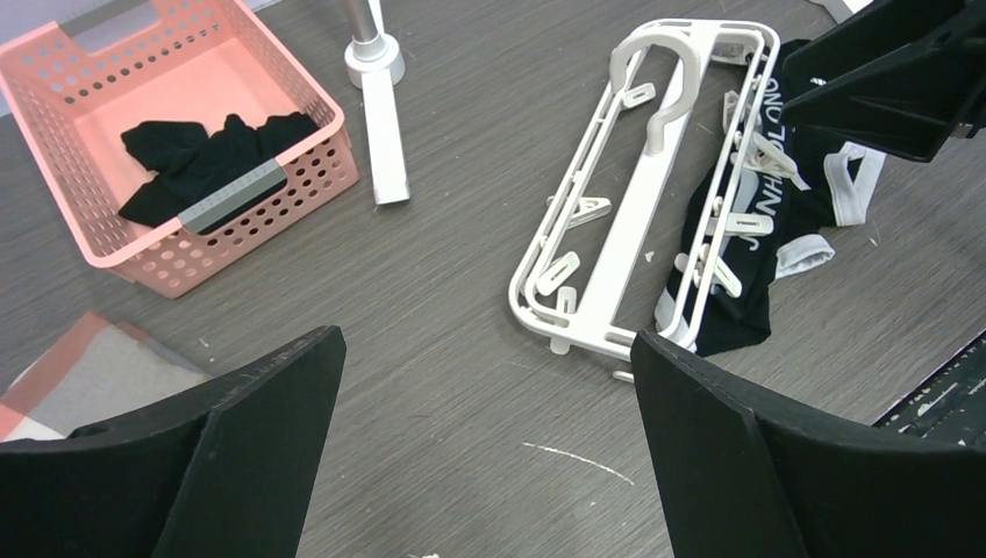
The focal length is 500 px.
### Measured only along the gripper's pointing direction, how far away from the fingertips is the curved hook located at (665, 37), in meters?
0.291 m

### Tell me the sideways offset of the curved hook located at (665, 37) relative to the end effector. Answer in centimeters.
right by 13.0 cm

